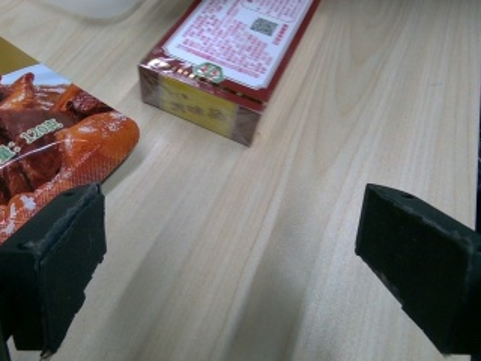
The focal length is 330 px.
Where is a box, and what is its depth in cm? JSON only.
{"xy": [212, 68], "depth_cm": 14.3}
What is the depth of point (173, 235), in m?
0.129
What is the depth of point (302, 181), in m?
0.145
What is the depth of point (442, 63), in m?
0.191
